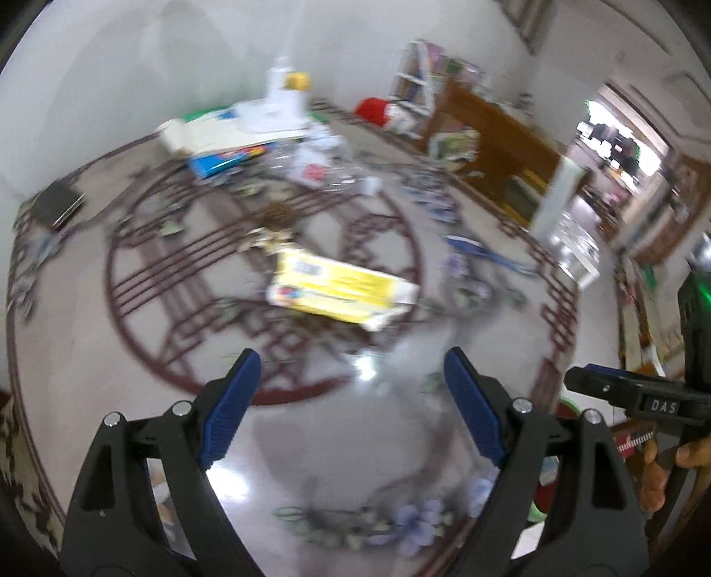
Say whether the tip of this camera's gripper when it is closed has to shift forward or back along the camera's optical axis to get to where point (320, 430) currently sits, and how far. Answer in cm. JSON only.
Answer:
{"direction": "forward", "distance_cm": 7.8}

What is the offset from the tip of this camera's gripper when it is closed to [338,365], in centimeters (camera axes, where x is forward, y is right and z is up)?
(12.0, -1.4, -4.8)

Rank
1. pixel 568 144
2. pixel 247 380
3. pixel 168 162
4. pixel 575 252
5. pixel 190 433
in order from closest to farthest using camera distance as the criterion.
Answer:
pixel 190 433, pixel 247 380, pixel 168 162, pixel 575 252, pixel 568 144

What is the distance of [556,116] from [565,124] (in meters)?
0.152

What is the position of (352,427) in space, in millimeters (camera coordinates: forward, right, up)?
(217, -1, -132)

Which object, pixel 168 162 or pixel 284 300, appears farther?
pixel 168 162

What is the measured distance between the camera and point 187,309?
0.243 metres

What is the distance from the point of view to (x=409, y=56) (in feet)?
2.566

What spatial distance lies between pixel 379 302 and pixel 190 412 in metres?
0.210

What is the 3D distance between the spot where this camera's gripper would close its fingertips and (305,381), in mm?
126

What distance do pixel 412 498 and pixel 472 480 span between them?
0.068 m

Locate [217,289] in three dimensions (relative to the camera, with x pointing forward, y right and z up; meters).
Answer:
(0.266, -0.144, -0.012)

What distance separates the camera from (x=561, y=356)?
323mm

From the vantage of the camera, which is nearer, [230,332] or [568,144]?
[230,332]

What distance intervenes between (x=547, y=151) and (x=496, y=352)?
1.518ft

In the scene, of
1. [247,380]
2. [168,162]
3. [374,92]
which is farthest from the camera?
[374,92]

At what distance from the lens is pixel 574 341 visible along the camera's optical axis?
1.153 ft

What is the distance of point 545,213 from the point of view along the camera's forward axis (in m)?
0.478

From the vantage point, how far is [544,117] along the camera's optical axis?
2306mm

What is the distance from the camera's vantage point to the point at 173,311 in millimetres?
236

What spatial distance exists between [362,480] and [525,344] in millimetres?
280

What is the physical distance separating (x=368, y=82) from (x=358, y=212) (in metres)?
0.763

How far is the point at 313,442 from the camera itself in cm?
20.1

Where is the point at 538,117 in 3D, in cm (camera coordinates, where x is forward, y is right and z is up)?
(235.0, 226.9, 197.4)

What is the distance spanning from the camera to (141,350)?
0.662 feet

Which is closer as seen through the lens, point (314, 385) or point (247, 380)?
point (247, 380)

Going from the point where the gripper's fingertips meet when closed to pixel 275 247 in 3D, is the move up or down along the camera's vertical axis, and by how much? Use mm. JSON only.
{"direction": "up", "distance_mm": 72}
